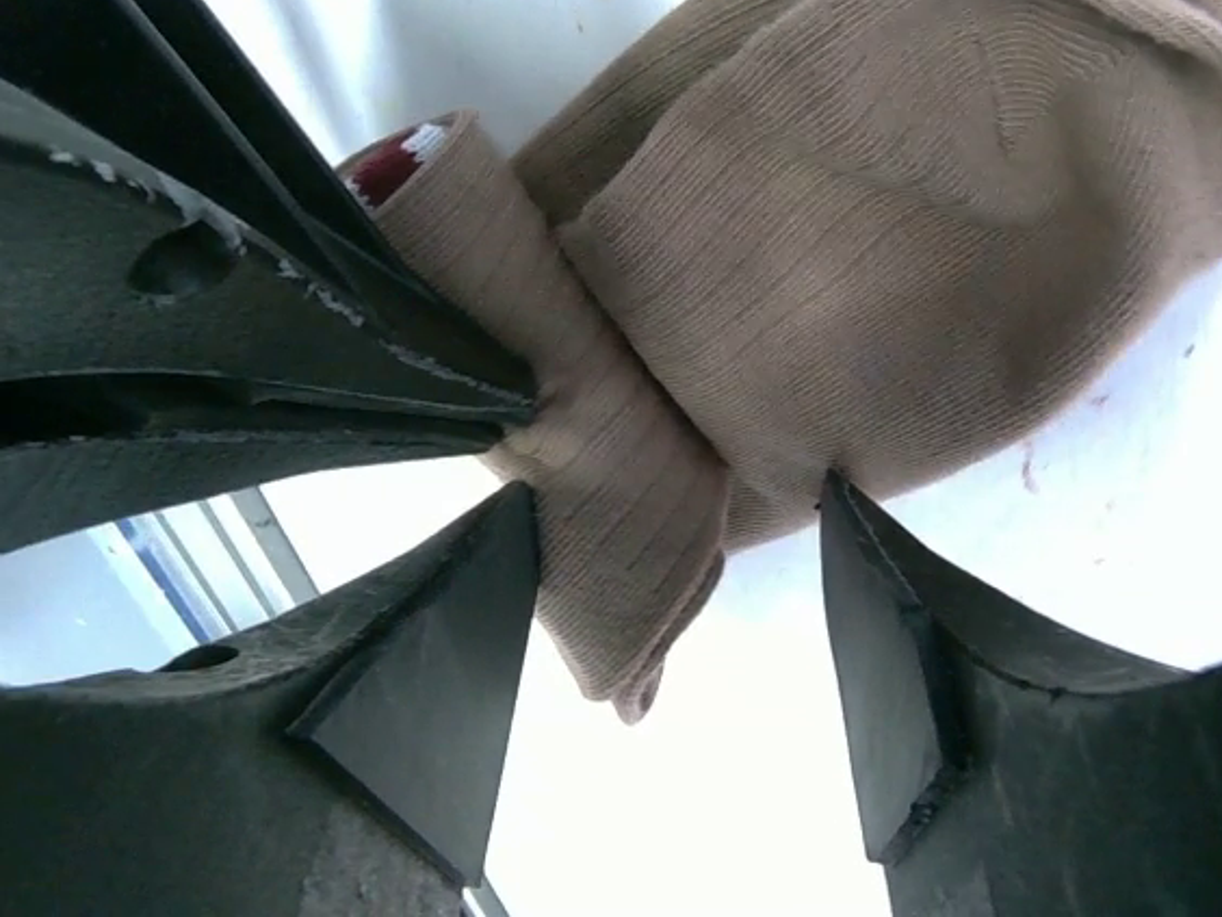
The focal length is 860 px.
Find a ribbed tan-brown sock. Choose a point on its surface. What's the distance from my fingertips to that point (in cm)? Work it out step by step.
Where the fingertips would meet: at (680, 498), depth ≈ 14.9 cm
Ribbed tan-brown sock: at (878, 200), depth ≈ 12.0 cm
Forward = object depth - fingertip depth = 12.0 - 14.9 = -2.9 cm
Right of the fingertips ≈ 2.9 cm
Down from the fingertips ≈ -4.6 cm
Total distance = √(forward² + right² + down²) = √((-2.9)² + 2.9² + (-4.6)²) = 6.2 cm
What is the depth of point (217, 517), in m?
0.266
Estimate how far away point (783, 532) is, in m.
0.159
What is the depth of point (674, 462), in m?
0.146
